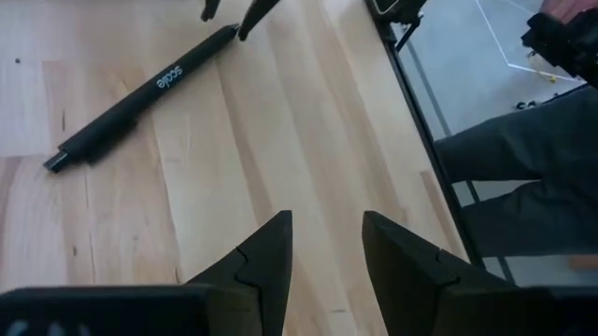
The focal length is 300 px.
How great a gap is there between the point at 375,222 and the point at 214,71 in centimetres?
14.9

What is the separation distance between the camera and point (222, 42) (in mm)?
197

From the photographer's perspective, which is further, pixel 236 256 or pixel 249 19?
pixel 249 19

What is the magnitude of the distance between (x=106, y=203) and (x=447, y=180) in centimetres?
27.4

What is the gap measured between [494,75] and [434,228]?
3.137 meters

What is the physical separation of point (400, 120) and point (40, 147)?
25.7 cm

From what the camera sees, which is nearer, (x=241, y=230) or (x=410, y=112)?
(x=241, y=230)

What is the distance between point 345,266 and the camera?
195 mm

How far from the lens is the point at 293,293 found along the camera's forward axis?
170 millimetres

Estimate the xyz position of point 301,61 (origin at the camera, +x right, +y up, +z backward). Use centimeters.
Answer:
(0.0, 8.6, -23.8)

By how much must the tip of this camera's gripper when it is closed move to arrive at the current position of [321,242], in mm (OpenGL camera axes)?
(3, -26, -82)

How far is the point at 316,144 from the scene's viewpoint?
8.54 inches

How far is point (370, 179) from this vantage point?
0.767 feet

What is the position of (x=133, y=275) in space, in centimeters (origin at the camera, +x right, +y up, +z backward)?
(-7.5, -4.7, -13.4)

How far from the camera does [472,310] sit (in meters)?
0.049

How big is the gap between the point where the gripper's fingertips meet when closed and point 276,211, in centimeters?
7.7

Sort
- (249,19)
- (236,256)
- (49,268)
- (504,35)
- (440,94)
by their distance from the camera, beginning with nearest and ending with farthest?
(236,256) → (49,268) → (249,19) → (440,94) → (504,35)

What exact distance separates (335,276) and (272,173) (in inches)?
2.99

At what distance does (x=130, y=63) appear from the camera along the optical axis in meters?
0.165

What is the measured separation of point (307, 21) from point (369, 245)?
222 mm

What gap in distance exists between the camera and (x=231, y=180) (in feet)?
0.570

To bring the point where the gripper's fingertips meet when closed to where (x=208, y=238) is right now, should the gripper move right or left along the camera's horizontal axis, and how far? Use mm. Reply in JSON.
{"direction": "left", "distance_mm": 58}

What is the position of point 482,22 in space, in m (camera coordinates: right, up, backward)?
(1.835, 1.504, -3.037)

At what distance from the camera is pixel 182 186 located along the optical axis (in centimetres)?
15.8

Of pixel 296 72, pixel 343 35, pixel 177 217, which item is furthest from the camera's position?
pixel 343 35

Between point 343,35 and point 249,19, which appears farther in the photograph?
point 343,35

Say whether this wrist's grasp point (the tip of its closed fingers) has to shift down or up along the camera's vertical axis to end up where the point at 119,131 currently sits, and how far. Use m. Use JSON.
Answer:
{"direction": "up", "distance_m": 0.039}
